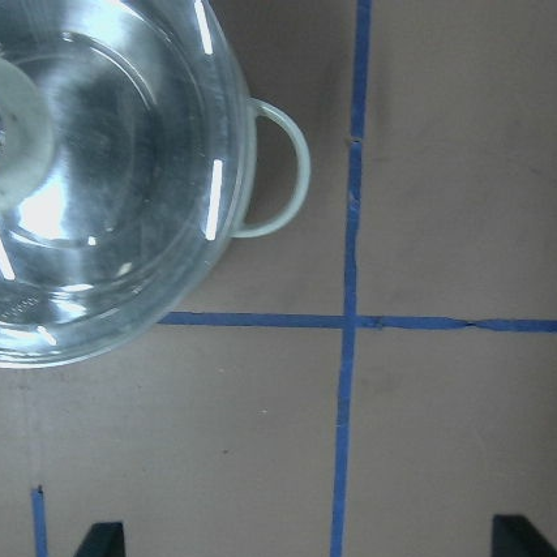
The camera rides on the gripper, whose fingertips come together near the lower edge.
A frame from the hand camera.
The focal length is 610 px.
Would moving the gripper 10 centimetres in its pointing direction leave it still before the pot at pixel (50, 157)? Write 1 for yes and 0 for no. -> 1
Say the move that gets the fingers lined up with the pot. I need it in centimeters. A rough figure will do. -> left by 11 / up by 11
